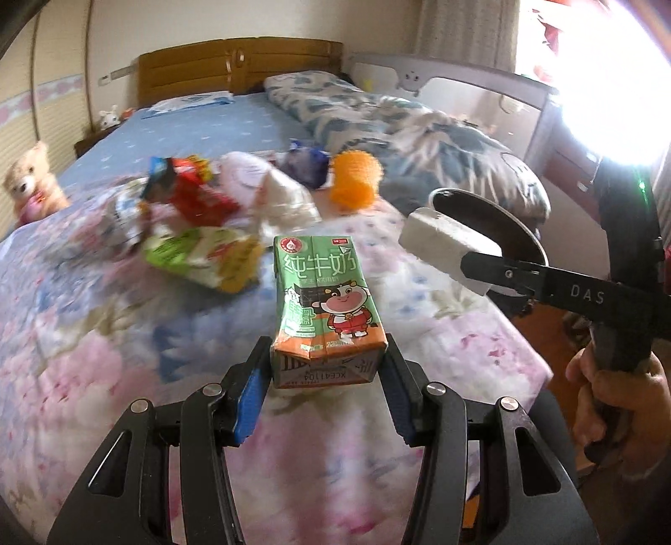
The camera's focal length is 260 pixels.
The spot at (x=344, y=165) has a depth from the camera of 11.6 in.
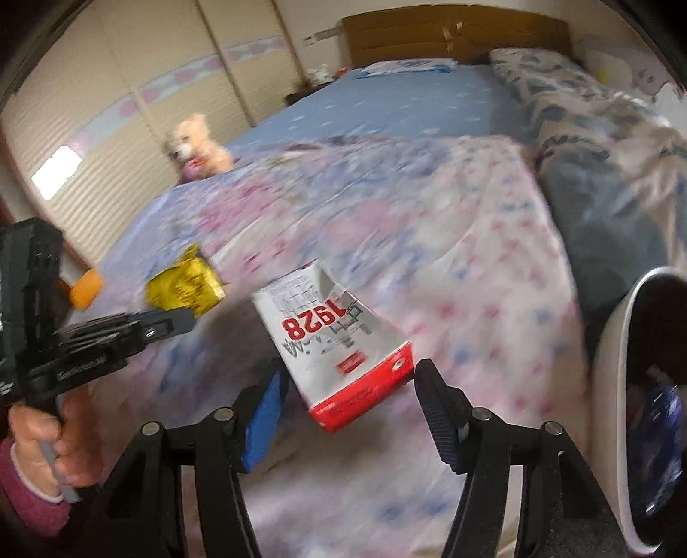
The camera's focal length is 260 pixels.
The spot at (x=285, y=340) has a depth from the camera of 4.4 in.
